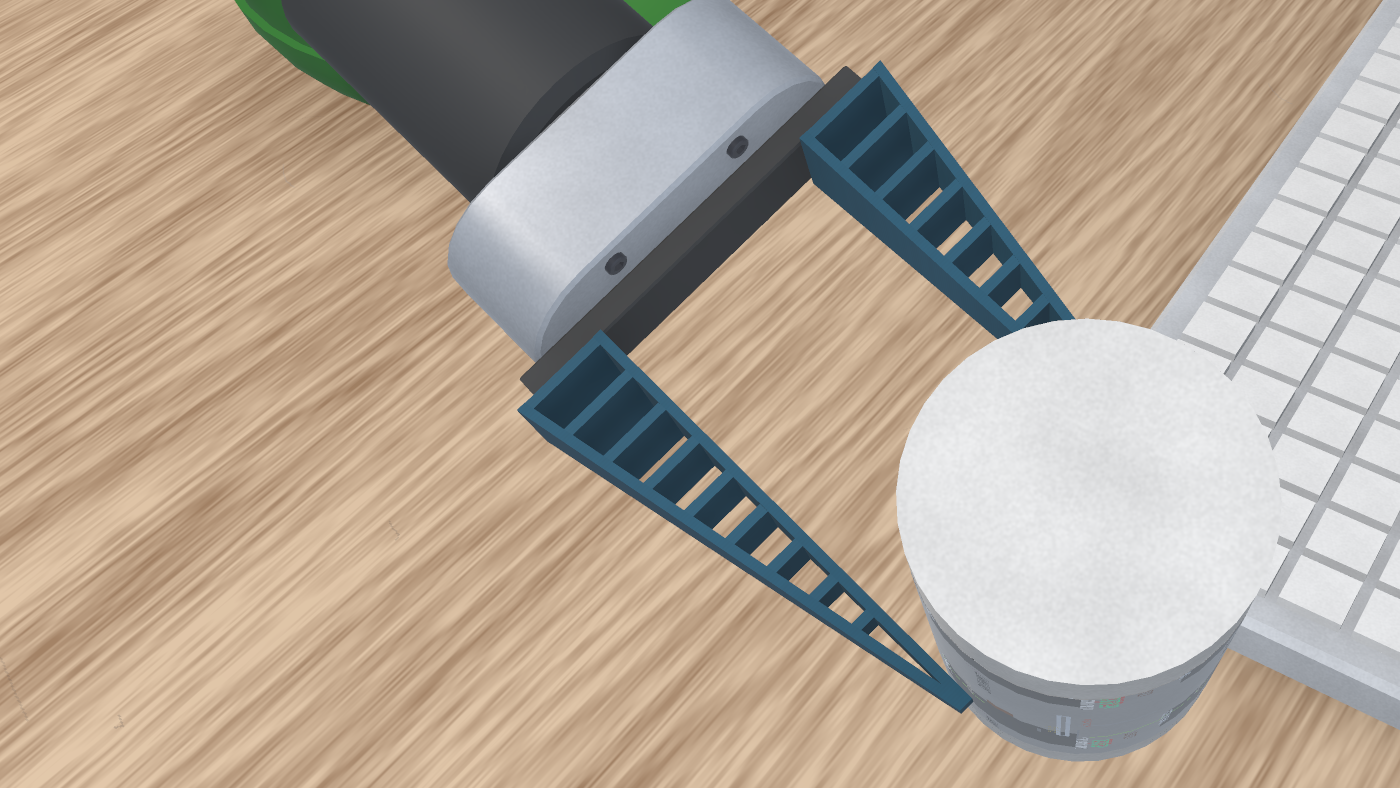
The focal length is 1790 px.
What's the spatial distance between the bottle at (1086, 531) and the spot at (862, 536)? Give it in inches. 8.4 inches
What's the spatial distance between the spot at (1230, 188) and the spot at (1319, 144)? Give it in inches. 1.2 inches
What's the spatial distance between the spot at (1375, 546) and the spot at (231, 436)? Give it in inches. 12.1 inches
